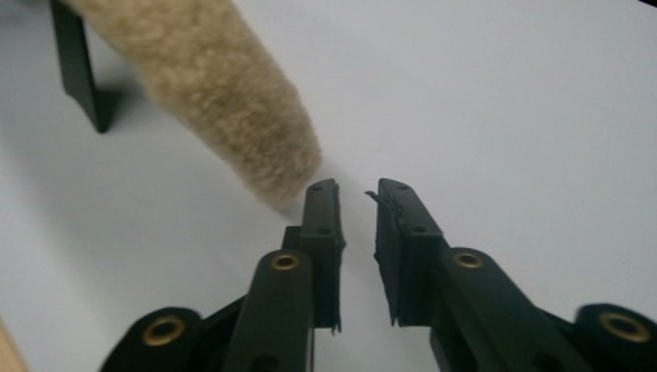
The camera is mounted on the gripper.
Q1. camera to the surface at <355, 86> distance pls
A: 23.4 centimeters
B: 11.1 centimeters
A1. A: 23.4 centimeters

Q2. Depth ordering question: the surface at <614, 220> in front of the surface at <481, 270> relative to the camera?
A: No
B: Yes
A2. A: No

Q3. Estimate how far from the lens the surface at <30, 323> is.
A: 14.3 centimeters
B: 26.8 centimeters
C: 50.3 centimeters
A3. A: 14.3 centimeters

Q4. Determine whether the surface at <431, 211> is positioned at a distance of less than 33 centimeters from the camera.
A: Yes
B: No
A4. A: Yes

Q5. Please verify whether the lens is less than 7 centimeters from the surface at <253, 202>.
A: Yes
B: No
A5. B: No

